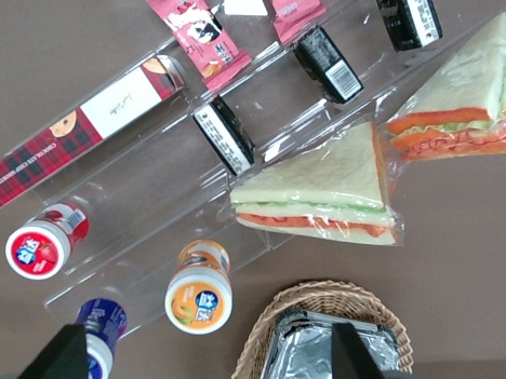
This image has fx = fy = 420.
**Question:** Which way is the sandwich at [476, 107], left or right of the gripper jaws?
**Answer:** right

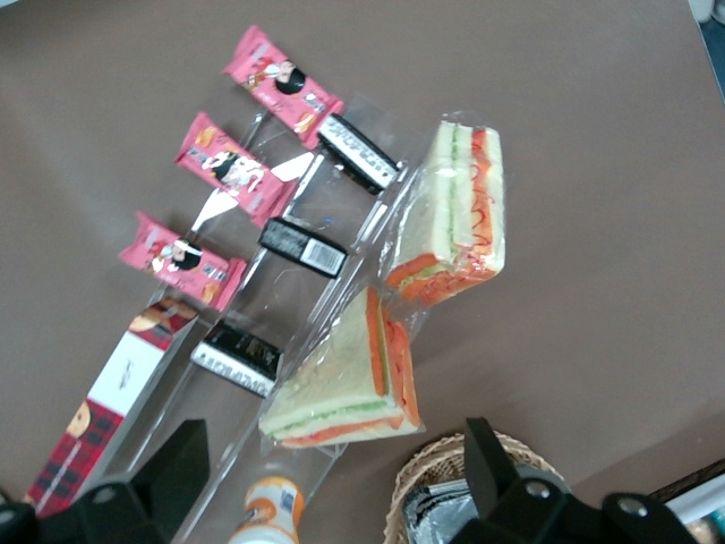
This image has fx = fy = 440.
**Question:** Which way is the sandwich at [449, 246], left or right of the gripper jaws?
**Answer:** right

